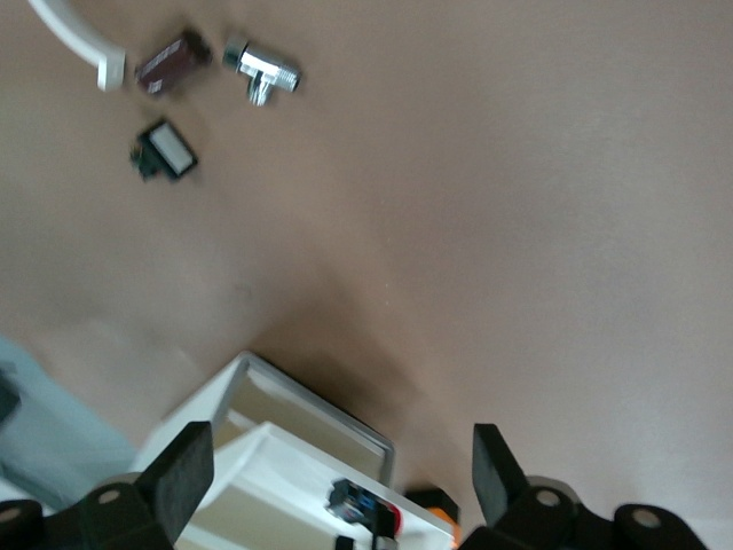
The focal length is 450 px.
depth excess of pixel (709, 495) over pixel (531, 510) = 49.4 centimetres
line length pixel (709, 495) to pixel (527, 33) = 64.8 centimetres
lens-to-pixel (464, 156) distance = 37.0 centimetres
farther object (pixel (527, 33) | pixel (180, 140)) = pixel (180, 140)
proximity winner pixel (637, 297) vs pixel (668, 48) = pixel (668, 48)
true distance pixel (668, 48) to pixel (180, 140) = 39.8 centimetres
